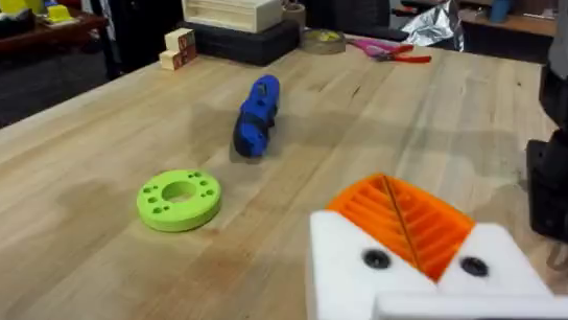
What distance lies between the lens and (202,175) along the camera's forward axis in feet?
1.45

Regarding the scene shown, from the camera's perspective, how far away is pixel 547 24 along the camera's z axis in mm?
1623

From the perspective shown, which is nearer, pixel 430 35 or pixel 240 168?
pixel 240 168

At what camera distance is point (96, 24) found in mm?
1414

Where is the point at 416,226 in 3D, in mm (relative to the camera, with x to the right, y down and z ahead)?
(45, 23, 129)

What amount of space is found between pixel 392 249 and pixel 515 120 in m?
0.60

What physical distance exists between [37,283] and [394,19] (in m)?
1.87

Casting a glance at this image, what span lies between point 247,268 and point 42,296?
17.5 centimetres

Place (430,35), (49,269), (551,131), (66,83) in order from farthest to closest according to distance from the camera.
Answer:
(66,83) > (430,35) > (551,131) > (49,269)

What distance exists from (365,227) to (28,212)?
0.42m

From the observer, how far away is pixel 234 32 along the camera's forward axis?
2.553ft

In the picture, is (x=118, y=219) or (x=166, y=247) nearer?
(x=166, y=247)

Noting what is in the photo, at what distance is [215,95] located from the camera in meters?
0.67

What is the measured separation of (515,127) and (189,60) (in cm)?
62.0

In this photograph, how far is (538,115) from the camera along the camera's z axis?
61.8cm

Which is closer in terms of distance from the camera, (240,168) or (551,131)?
(240,168)

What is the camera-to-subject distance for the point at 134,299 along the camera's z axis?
0.33 meters

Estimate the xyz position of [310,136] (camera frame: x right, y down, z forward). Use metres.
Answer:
(0.039, -0.034, 0.555)

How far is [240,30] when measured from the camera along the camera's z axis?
781mm

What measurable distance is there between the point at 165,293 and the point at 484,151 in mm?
451

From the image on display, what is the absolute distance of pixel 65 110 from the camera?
61.6 cm

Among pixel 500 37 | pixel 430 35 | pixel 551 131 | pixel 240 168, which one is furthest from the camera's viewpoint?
pixel 500 37

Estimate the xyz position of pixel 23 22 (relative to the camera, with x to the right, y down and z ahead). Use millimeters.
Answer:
(-857, -452, 1268)
